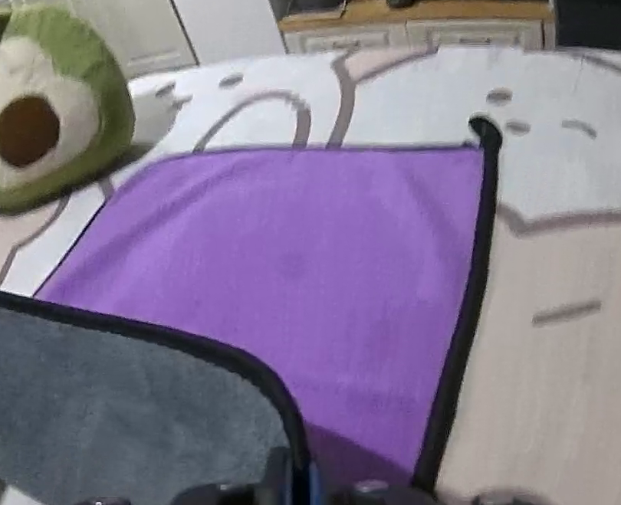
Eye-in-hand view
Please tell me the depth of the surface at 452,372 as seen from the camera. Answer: 9.8 in or so.
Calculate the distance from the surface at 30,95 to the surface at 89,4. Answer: About 92.0 in.
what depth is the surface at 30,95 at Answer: The camera is 17.3 in from the surface at 30,95.
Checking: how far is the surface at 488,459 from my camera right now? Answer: 8.5 in from the camera.
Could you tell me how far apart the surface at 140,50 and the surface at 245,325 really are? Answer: About 100.5 in apart.
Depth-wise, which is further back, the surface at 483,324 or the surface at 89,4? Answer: The surface at 89,4 is further.
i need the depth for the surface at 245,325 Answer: Depth: 11.9 in.
